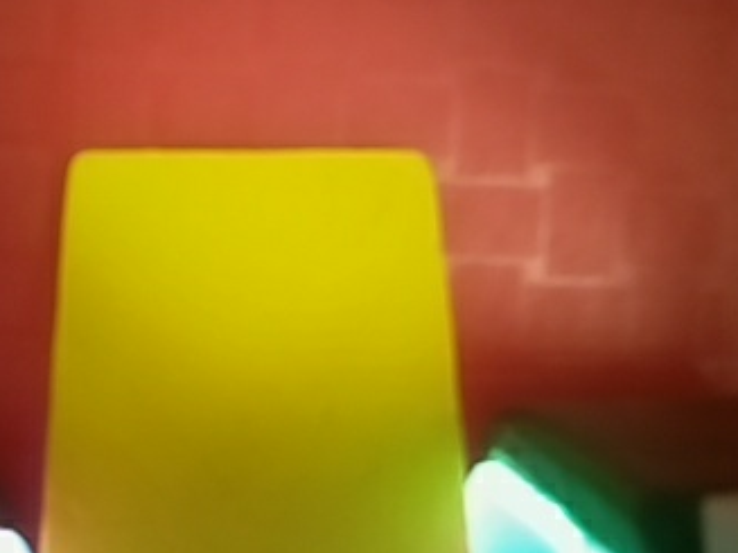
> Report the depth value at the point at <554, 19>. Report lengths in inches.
3 inches.
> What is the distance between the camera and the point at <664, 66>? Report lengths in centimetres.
8 centimetres.
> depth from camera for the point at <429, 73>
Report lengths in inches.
3 inches.
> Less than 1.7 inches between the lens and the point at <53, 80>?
No.
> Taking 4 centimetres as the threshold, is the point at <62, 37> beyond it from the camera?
Yes.
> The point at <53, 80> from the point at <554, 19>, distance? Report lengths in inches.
2 inches.
